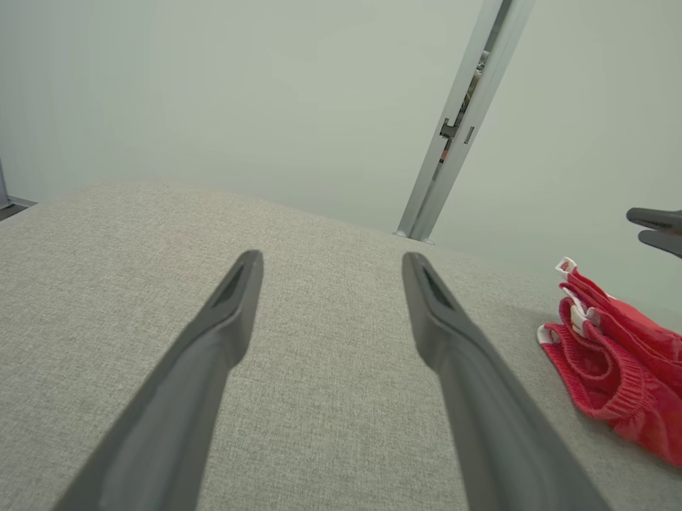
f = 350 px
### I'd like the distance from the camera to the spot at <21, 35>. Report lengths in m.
0.615 m.

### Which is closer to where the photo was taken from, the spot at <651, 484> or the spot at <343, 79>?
The spot at <651, 484>.

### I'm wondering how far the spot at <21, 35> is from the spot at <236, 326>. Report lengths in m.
0.944 m.

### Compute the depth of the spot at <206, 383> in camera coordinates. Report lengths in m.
0.066 m.

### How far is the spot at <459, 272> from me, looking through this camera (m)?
0.426 m.

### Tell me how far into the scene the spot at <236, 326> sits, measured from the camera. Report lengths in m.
0.079 m.

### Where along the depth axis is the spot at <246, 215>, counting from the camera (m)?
0.415 m.

